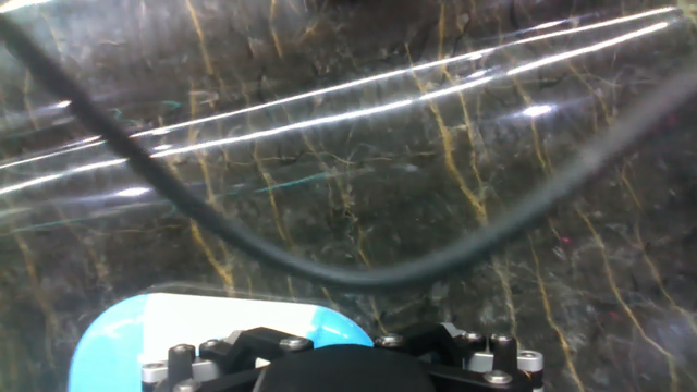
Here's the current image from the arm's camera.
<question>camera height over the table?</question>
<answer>26.8 centimeters</answer>
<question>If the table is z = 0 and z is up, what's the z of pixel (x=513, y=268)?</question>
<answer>0.0 centimeters</answer>
